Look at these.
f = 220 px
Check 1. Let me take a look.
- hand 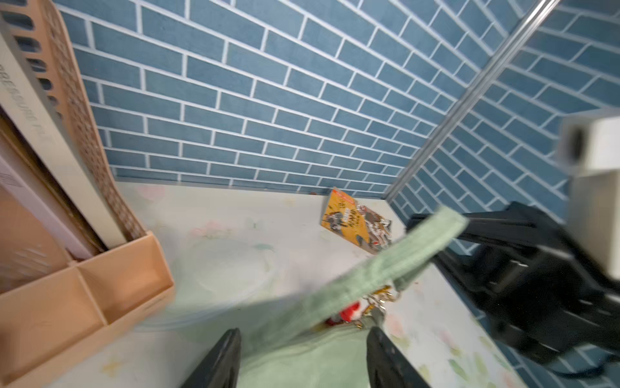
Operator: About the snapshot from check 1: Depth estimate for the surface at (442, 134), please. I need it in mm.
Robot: 726mm
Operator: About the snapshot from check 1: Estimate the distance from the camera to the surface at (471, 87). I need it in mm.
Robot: 653mm
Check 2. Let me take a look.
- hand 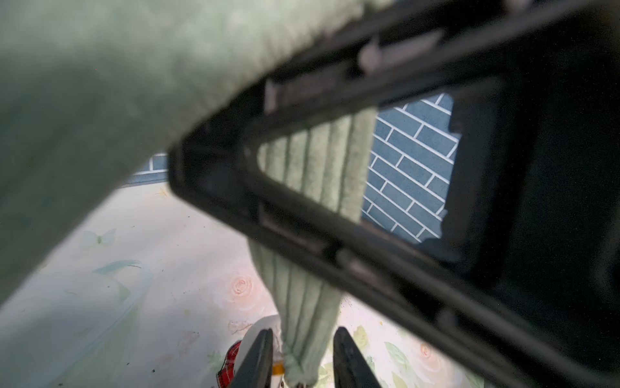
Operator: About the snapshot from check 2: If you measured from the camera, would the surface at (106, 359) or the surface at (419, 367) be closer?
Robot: the surface at (106, 359)
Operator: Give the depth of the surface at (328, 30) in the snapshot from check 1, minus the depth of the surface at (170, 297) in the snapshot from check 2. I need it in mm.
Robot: 92mm
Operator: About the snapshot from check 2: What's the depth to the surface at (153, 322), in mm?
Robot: 292mm
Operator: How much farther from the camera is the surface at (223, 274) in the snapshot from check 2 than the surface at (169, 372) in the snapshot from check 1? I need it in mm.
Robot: 91mm
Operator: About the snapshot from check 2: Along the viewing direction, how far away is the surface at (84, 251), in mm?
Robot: 325mm
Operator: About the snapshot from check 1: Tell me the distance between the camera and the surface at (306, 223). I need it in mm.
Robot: 590mm
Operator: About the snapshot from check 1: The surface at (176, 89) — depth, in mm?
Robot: 380mm
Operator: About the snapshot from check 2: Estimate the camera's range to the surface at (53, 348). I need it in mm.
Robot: 241mm
